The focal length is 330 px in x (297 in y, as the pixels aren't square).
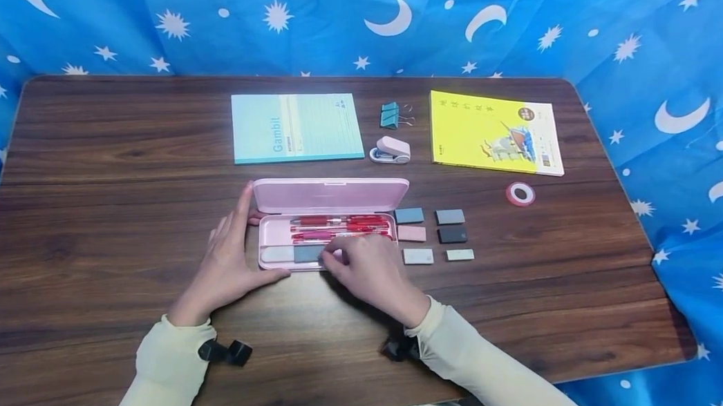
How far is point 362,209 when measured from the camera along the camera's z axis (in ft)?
1.676

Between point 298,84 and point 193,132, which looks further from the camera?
point 298,84

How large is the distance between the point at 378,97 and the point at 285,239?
1.129 ft

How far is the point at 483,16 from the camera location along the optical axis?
0.548 m

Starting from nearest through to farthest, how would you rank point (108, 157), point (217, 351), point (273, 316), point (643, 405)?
point (217, 351)
point (273, 316)
point (108, 157)
point (643, 405)

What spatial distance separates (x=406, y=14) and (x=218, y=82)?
33.7 centimetres

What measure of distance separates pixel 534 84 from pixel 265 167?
584mm

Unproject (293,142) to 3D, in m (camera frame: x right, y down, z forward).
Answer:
(-0.112, -0.109, 0.544)

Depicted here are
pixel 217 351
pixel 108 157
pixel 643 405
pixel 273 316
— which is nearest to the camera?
pixel 217 351

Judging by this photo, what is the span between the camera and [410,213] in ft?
1.735

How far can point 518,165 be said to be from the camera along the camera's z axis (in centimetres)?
60.2

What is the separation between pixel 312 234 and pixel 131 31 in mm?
425

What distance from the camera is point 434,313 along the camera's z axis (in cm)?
38.3

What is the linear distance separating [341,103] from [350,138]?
3.25 inches

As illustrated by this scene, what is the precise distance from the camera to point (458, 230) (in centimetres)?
53.1

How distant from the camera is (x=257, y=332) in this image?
16.79 inches

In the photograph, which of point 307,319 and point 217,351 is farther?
point 307,319

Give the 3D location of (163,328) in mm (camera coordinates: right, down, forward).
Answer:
(-221, 156, 352)

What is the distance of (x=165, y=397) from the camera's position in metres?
0.339

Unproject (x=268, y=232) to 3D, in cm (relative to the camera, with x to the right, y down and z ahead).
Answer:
(-13.6, 4.9, 47.5)

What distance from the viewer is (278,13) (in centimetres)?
49.6

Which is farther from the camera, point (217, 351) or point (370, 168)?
point (370, 168)

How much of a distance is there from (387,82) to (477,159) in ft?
0.787
